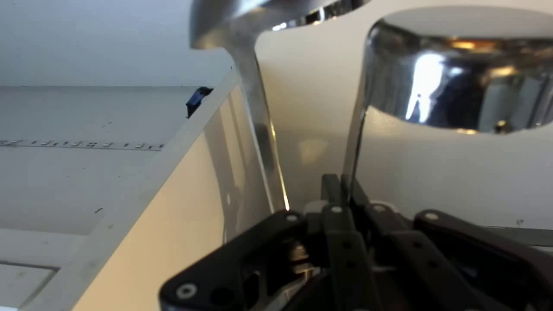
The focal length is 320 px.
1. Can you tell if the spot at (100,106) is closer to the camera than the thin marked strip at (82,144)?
nope
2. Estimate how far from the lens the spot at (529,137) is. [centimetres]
~38.3 centimetres
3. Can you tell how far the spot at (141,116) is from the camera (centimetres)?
~34.4 centimetres
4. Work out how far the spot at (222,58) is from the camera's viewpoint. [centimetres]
~38.9 centimetres
